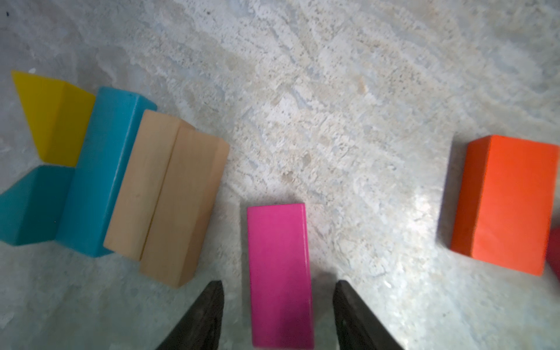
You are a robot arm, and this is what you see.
by how far is the pink bar seen at <279, 261> above or below the gripper axis in the wrist cam image
[inches]
Answer:
0.7 inches up.
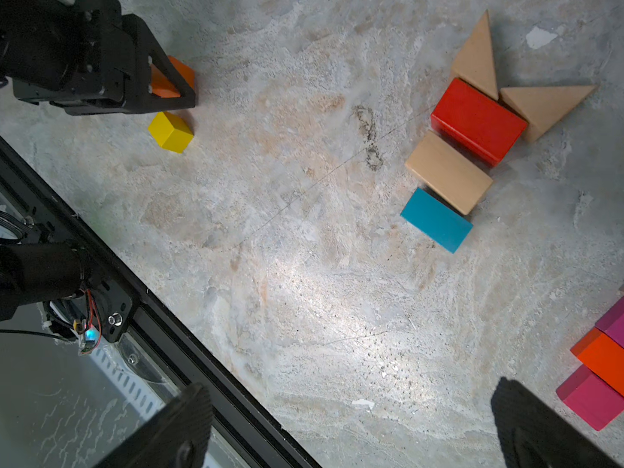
by how far is the red block seen at <478, 121> above or below the gripper axis in the wrist cam image
[A] 2.9 inches up [B] 2.9 inches down
Answer:
[A]
